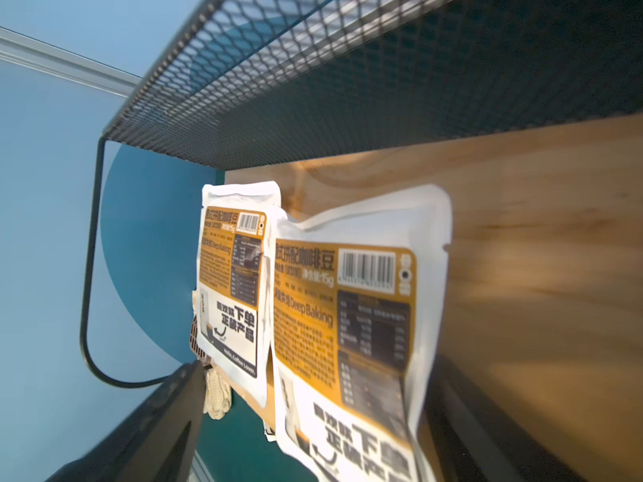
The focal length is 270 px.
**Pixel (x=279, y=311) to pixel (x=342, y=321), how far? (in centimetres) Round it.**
4

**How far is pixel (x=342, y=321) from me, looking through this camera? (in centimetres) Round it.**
10

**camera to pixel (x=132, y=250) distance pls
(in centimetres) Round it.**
54

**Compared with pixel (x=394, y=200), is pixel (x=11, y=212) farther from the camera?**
Yes

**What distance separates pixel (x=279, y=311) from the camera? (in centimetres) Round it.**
13

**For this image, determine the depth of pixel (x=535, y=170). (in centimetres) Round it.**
8

